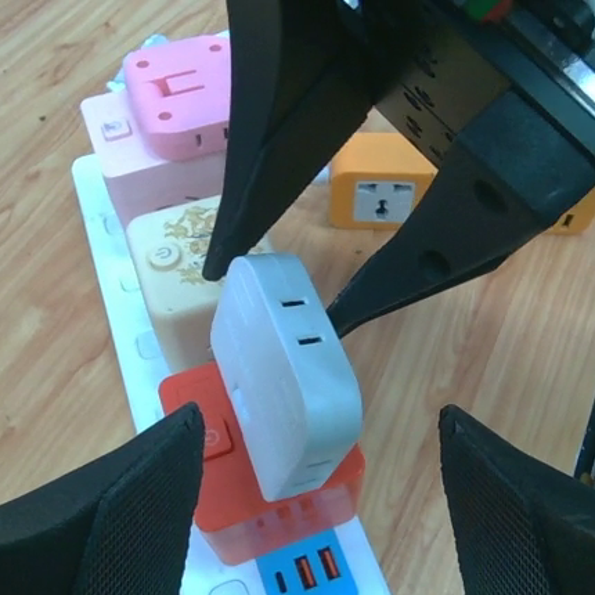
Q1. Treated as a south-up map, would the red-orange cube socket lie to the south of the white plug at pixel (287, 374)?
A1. no

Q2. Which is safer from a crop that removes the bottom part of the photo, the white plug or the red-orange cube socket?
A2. the white plug

